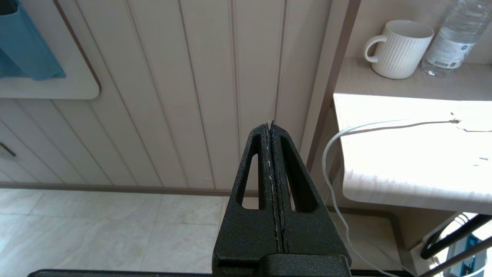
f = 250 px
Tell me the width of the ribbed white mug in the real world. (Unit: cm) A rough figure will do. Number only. 10
